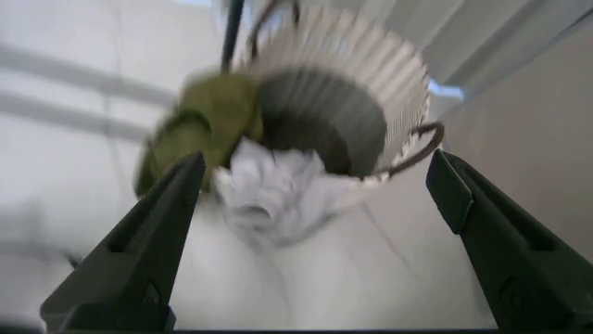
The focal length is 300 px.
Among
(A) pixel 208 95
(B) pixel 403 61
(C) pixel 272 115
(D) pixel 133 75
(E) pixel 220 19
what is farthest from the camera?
(E) pixel 220 19

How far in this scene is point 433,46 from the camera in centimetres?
119.7

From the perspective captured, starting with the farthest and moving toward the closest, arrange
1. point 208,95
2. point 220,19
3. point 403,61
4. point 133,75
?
1. point 220,19
2. point 133,75
3. point 403,61
4. point 208,95

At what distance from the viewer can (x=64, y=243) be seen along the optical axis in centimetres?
65.8

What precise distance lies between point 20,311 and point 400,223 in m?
0.976

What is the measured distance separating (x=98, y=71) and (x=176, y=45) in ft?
0.853

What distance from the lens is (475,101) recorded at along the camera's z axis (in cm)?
114.7

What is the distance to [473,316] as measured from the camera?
0.903 metres

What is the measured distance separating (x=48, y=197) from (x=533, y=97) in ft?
4.576

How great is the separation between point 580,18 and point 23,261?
172.1cm

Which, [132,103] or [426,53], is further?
[426,53]

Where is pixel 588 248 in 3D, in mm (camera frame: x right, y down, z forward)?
(723, 201, 717)

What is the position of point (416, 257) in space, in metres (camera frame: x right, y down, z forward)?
(0.389, 0.288, 0.936)

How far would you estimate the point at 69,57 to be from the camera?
0.865 m

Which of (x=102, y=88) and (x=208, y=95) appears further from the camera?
(x=102, y=88)

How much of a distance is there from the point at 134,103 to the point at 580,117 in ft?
4.111

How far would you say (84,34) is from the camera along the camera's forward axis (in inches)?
36.02

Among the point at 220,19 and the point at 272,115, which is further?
the point at 220,19

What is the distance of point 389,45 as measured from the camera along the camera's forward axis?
60.2 cm

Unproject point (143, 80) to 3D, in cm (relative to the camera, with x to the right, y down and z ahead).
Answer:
(-45.8, -26.2, 90.8)

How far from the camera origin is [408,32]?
1.151 m

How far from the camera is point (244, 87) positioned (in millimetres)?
405

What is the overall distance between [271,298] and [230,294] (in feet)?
0.344
